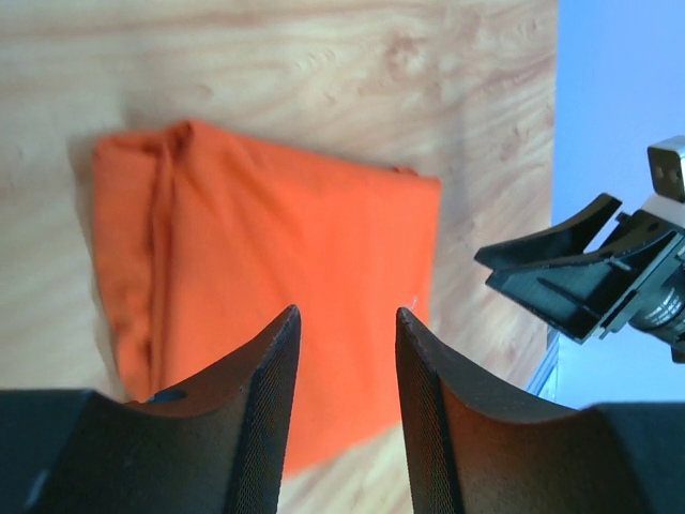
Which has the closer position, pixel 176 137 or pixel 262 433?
pixel 262 433

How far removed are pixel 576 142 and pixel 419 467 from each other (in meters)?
0.68

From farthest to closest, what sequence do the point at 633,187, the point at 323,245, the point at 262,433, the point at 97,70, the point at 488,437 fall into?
1. the point at 633,187
2. the point at 323,245
3. the point at 97,70
4. the point at 262,433
5. the point at 488,437

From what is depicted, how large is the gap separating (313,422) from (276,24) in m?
0.23

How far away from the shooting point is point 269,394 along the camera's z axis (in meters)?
0.09

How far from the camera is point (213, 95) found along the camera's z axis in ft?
0.69

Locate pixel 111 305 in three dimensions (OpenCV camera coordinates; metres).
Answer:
(-0.109, 0.021, 0.189)

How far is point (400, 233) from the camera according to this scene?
11.74 inches

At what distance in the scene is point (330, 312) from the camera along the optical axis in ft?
0.84

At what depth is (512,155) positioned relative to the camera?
0.51m

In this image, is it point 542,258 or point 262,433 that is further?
point 542,258

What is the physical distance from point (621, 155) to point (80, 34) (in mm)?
680

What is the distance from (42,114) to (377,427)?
0.27 meters

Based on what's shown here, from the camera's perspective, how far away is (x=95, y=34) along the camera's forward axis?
16.8 centimetres

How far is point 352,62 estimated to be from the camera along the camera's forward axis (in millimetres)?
279

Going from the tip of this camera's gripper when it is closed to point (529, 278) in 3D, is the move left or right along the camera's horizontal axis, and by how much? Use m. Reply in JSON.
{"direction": "right", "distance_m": 0.133}

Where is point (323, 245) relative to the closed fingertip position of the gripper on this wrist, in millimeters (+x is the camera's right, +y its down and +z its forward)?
(-14, -29, 95)

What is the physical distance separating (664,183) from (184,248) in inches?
13.51

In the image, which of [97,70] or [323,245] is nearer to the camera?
[97,70]

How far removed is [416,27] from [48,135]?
270mm

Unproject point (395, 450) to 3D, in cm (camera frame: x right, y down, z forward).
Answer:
(4.6, 19.0, 41.6)

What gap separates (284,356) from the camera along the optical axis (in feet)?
0.36

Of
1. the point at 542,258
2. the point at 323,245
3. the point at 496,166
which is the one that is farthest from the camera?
the point at 496,166

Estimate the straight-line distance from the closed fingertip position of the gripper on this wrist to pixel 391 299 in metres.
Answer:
0.16

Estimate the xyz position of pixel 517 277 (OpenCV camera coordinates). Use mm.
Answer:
(124, 13, 308)

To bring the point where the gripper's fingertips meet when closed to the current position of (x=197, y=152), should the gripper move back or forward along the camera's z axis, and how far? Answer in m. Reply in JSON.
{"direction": "forward", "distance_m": 0.035}

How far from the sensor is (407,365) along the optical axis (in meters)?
0.11
